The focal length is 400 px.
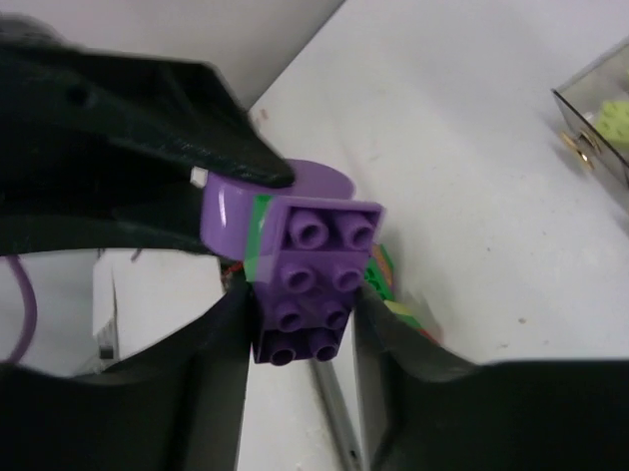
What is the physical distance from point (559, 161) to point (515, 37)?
14.9 cm

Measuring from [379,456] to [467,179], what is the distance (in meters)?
0.369

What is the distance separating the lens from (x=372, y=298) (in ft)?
0.388

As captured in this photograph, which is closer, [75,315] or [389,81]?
[389,81]

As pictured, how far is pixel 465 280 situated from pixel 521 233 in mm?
66

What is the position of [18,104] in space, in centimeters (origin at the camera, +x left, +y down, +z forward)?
(10.4, -4.6, 13.8)

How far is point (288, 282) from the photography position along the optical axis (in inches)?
4.73

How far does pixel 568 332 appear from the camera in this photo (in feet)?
1.015

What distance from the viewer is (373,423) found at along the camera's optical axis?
0.260 ft

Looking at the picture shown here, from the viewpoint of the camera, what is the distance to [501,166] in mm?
379

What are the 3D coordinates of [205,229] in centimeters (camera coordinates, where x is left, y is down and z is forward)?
(4.5, -0.3, 16.1)

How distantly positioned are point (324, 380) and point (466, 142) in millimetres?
309

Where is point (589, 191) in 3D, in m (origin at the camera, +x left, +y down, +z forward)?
(-0.229, -0.037, 0.323)

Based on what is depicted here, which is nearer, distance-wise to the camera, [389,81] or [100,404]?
[100,404]

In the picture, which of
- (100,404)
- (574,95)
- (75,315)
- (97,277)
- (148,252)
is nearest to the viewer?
(100,404)

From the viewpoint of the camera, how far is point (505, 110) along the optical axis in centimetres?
39.0

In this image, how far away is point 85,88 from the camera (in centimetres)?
14.2

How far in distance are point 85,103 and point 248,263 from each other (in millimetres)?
84

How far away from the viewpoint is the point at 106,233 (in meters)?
0.170

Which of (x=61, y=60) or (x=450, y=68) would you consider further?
(x=450, y=68)

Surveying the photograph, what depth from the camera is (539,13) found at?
0.390 m

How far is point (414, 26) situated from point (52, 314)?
128.3 centimetres

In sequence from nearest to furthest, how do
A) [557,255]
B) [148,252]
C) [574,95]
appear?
[574,95] → [557,255] → [148,252]
